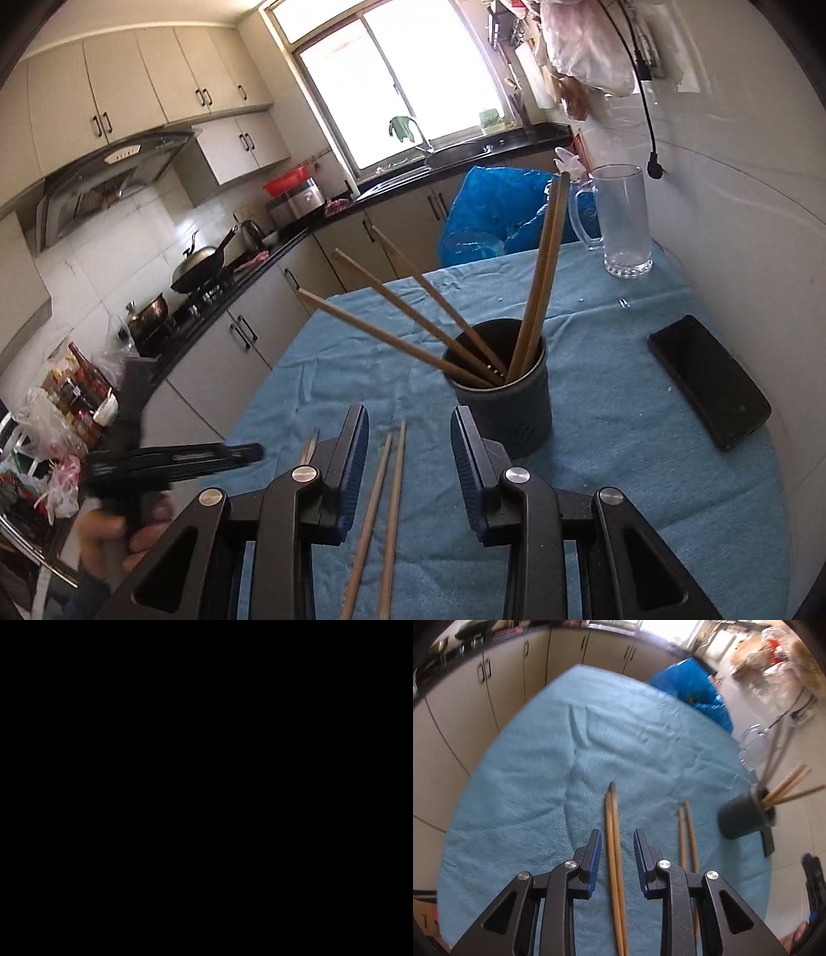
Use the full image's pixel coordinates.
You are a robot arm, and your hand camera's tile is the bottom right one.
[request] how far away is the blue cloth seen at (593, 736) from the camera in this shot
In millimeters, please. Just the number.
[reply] 242
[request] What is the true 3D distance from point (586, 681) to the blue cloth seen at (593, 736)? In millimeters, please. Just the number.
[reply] 210
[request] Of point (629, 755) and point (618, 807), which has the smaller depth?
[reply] point (618, 807)
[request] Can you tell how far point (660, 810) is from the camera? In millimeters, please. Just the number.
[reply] 220
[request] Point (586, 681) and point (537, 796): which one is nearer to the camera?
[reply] point (537, 796)
